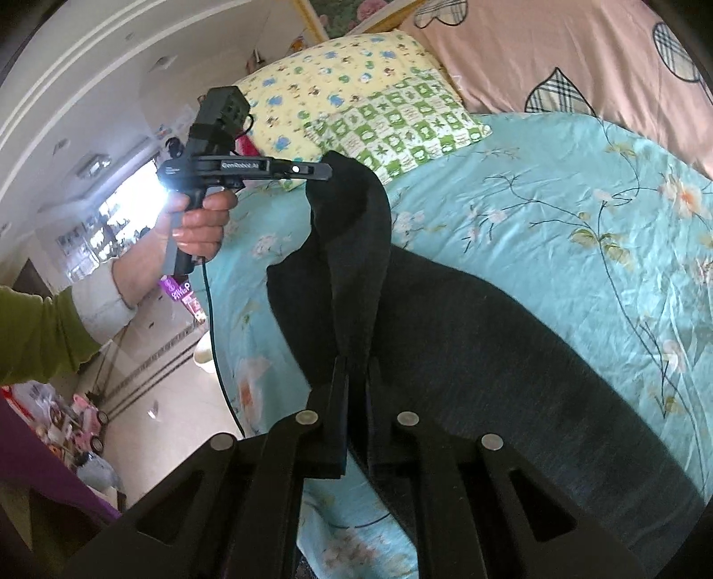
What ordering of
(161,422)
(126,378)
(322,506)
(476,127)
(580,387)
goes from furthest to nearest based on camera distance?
(126,378)
(161,422)
(476,127)
(322,506)
(580,387)

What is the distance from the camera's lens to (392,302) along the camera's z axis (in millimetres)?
202

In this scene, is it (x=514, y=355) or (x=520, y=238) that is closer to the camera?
(x=514, y=355)

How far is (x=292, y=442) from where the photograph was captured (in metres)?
0.065

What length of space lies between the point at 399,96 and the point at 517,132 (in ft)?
0.854

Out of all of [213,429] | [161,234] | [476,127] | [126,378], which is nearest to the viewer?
[161,234]

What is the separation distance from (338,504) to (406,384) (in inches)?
3.87

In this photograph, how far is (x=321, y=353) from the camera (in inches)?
9.02

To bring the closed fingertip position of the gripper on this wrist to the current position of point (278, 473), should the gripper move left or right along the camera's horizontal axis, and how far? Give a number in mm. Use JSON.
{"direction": "left", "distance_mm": 19}

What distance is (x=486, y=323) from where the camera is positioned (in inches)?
5.97

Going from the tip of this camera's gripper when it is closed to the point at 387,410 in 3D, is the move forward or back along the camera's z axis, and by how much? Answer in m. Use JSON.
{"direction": "back", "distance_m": 0.049}

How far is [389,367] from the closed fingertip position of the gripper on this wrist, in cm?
4.7

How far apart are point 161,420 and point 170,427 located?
0.156 meters

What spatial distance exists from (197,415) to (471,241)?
5.689ft

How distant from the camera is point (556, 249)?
218 mm

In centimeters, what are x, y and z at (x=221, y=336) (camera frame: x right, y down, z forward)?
(-19.2, 6.2, 36.0)

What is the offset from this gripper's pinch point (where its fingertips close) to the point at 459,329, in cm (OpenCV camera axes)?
(6.3, -1.4, 2.9)

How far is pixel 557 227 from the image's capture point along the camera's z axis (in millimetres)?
235

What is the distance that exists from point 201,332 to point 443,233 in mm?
2202

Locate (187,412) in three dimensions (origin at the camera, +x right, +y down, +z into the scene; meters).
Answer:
(-1.066, 0.766, 1.399)

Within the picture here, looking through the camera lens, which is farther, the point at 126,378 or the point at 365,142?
the point at 126,378

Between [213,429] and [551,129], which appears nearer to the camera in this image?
[551,129]

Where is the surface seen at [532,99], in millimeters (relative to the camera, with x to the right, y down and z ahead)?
(374, -408, 371)

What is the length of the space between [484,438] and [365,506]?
126 mm

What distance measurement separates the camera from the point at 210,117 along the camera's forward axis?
19.9cm

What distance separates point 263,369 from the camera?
255 mm

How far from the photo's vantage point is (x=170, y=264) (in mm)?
250
